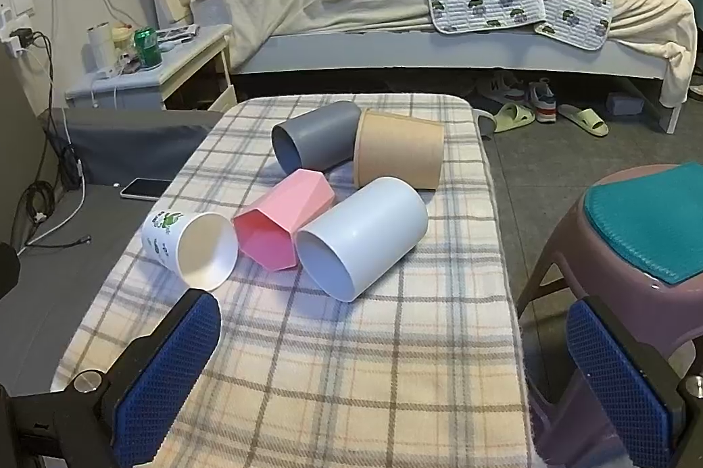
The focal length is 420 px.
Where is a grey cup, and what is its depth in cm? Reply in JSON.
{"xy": [315, 139], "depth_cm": 45.5}
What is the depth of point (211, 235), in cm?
34.8
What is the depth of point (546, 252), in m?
0.581
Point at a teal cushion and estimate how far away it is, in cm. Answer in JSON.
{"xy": [666, 248], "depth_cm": 42.1}
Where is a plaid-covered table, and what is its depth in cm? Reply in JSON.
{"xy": [342, 369], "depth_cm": 28.3}
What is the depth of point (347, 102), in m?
0.500
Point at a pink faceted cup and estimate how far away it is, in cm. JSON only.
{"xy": [284, 224], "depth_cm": 33.7}
